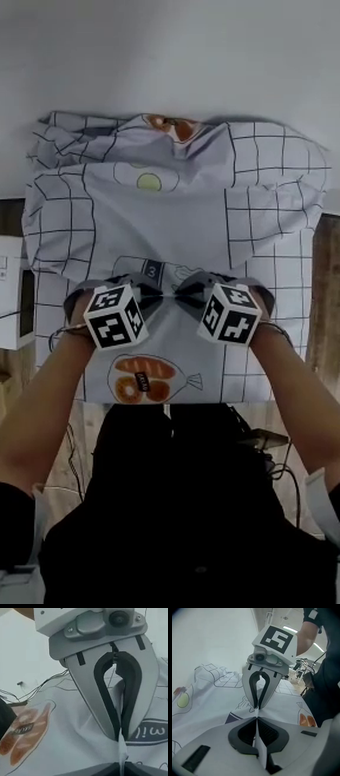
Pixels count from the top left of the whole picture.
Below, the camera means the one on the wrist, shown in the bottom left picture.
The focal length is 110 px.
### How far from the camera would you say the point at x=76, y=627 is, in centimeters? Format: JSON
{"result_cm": 10.6}

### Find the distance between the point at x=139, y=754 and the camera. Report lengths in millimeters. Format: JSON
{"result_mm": 115}

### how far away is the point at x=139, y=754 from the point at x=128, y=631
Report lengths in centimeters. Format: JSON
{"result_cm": 14.2}

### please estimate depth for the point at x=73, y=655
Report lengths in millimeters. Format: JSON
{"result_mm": 120}

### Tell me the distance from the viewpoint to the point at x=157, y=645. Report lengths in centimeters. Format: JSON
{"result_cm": 85.2}

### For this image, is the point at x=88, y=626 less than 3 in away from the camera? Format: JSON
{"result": false}

